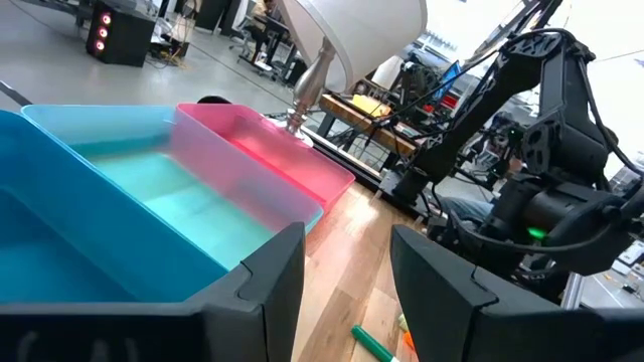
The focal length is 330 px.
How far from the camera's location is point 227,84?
4.17m

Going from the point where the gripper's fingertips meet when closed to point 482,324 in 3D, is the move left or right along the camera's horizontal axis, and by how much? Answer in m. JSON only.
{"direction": "right", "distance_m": 0.018}

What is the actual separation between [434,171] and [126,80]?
304.0 cm

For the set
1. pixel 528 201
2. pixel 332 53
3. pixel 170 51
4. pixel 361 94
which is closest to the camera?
pixel 528 201

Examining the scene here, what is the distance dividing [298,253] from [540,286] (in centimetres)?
80.0

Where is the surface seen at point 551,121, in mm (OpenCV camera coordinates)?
(256, -71, 363)

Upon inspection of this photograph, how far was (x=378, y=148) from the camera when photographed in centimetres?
192.5

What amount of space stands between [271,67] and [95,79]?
2660mm

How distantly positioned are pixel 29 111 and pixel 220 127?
310mm

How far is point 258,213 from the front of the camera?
0.42m

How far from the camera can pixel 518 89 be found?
549 millimetres

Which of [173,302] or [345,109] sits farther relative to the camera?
[345,109]

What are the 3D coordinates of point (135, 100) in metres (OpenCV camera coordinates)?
(-1.523, -0.679, 2.618)

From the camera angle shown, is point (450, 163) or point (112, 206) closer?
point (112, 206)

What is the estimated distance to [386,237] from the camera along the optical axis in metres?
0.58

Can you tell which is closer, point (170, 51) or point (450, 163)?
point (450, 163)

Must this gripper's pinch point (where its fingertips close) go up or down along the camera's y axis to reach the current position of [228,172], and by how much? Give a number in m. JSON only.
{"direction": "up", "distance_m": 0.034}

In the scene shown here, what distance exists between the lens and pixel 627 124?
10.380 ft

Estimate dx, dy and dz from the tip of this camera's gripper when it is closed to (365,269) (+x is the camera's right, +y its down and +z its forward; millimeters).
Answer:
(48, 100, 343)

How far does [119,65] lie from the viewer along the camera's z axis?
3065 millimetres

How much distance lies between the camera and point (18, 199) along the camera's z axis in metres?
0.27

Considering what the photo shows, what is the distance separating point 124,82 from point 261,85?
87.75 inches

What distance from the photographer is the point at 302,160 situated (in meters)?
0.59

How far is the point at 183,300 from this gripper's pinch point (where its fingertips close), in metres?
0.19

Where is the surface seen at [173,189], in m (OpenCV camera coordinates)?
(-0.182, 0.007, 0.395)

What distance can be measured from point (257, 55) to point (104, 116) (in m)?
4.87

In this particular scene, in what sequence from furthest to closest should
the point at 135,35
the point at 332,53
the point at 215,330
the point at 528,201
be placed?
the point at 135,35 > the point at 332,53 > the point at 528,201 > the point at 215,330
